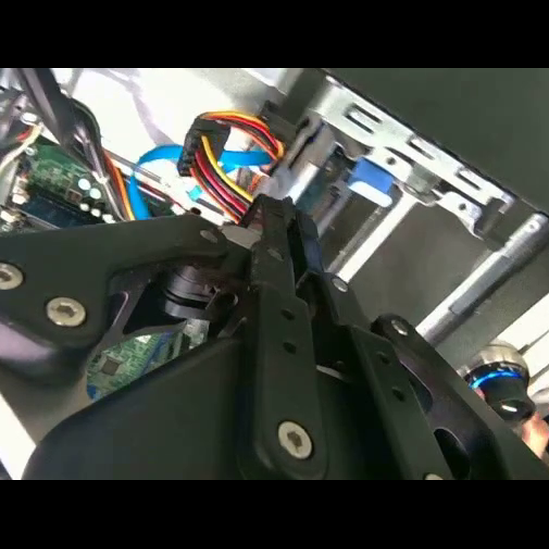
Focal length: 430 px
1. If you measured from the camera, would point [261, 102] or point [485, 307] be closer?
point [485, 307]
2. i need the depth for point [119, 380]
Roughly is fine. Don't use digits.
seventeen inches
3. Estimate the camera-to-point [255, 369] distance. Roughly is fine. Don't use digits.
three inches
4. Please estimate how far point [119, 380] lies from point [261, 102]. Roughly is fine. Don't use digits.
twelve inches
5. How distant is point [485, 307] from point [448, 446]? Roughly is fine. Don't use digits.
four inches
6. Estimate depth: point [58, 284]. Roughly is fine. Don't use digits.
three inches
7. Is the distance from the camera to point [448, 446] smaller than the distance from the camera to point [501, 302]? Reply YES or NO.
YES
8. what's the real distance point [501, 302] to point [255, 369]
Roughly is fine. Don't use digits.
six inches
